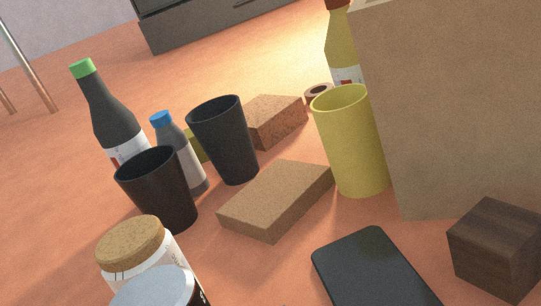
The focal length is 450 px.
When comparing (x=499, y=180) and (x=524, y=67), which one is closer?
(x=524, y=67)

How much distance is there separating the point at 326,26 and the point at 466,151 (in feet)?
2.985

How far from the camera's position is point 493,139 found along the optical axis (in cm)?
38.1

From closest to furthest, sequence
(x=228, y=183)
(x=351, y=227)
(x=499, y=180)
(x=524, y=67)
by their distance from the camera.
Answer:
(x=524, y=67)
(x=499, y=180)
(x=351, y=227)
(x=228, y=183)

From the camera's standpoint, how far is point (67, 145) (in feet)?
3.670

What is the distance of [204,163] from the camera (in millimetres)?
746

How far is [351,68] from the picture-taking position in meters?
0.548

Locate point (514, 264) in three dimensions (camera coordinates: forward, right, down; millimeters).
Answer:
(318, 173, 79)

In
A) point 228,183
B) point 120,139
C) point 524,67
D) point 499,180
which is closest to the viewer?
point 524,67

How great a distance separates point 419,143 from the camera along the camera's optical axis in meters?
0.404

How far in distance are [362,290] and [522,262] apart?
128 mm

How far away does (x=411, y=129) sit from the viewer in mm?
398

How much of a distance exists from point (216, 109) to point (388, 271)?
36.0cm

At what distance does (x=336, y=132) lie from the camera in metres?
0.479

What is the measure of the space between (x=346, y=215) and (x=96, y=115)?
0.355 meters

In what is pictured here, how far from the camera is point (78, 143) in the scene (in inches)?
43.23

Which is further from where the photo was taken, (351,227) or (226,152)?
(226,152)

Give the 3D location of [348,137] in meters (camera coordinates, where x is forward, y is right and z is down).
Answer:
(0.478, 0.083, -0.017)

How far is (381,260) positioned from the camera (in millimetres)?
411

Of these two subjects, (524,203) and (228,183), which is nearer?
(524,203)

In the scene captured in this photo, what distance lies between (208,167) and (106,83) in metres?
1.079

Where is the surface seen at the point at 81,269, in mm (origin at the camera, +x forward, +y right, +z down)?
(595, -250, 154)

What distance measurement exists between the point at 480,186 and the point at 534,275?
9.4 centimetres
